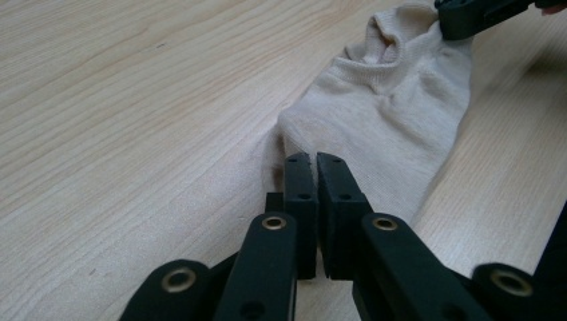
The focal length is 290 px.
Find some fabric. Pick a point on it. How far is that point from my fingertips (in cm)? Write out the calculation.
Where the fingertips would meet: at (308, 180), depth ≈ 11.4 cm
Fabric: at (376, 114), depth ≈ 17.0 cm
Forward = object depth − fingertip depth = 17.0 − 11.4 = 5.6 cm
Right of the fingertips ≈ 4.5 cm
Down from the fingertips ≈ -3.5 cm
Total distance = √(forward² + right² + down²) = √(5.6² + 4.5² + (-3.5)²) = 8.0 cm
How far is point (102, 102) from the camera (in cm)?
16.9
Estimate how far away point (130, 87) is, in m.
0.176
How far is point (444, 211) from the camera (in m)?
0.152
